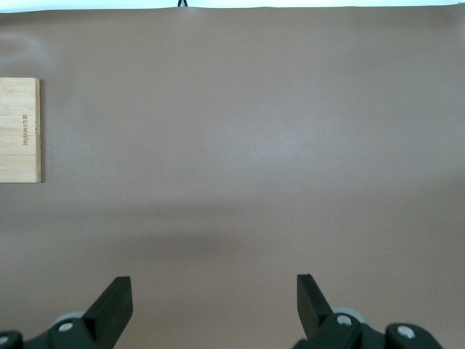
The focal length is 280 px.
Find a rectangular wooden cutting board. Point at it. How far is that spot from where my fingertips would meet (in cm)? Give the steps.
Where the fingertips would meet: at (215, 278), depth ≈ 16.4 cm
Rectangular wooden cutting board: at (19, 92), depth ≈ 62.6 cm
Ahead = object depth - fingertip depth = 62.6 - 16.4 = 46.2 cm
Right of the fingertips ≈ -47.1 cm
Down from the fingertips ≈ -24.6 cm
Straight-line distance = sqrt(ahead^2 + right^2 + down^2) = sqrt(46.2^2 + (-47.1)^2 + (-24.6)^2) = 70.4 cm
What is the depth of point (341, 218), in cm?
64.4
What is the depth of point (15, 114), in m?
0.626
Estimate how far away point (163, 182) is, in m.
0.647
